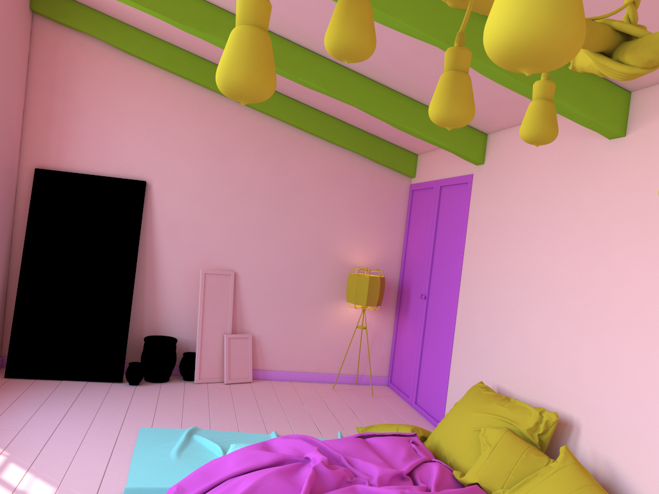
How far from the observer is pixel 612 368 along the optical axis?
351cm

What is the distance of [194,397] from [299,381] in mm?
1492

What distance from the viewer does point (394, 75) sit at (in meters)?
4.79

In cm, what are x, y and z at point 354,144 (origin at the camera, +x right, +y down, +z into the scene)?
(31, -131, 686)

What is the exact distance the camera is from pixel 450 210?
602 cm

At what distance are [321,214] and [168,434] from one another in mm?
3190

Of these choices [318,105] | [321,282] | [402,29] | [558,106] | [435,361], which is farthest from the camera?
[321,282]

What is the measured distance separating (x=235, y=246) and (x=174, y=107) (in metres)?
1.72

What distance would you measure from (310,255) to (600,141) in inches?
151

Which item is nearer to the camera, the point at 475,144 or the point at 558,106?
the point at 558,106

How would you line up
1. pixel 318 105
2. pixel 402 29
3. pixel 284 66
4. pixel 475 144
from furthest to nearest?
pixel 318 105 → pixel 475 144 → pixel 284 66 → pixel 402 29

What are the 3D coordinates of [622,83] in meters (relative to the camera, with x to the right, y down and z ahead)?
(1.81, -1.05, 3.53)

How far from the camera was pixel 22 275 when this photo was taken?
6.00m

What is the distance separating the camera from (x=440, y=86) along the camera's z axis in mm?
1241

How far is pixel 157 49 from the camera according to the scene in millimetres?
6297

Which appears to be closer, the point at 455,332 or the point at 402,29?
the point at 402,29

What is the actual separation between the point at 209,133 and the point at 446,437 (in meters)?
4.29

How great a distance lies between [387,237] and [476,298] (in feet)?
6.89

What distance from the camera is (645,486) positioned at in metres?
3.18

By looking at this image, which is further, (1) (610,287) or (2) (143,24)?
(2) (143,24)

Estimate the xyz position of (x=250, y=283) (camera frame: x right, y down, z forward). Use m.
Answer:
(-0.95, 0.36, 6.81)

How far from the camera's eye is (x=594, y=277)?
374 cm

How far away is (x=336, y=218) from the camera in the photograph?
7.00m
